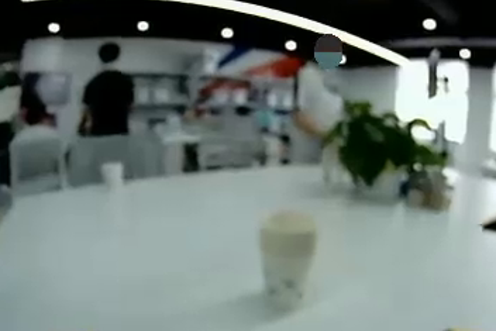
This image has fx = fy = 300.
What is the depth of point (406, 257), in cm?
52.3
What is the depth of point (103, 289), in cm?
37.9
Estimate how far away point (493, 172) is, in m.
2.636
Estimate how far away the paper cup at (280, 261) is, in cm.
35.0
